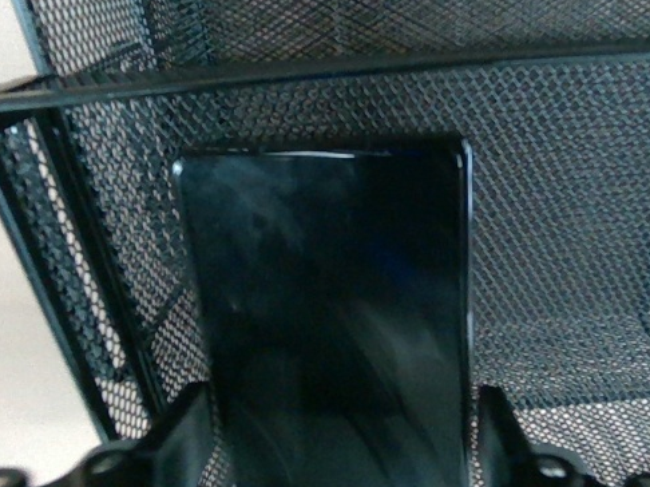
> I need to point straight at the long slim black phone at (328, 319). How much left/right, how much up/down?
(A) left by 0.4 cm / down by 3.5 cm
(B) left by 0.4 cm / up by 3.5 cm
(B) left by 0.4 cm / up by 3.5 cm
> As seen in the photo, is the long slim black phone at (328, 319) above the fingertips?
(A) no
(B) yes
(B) yes
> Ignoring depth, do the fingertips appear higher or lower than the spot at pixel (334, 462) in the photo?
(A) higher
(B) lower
(A) higher
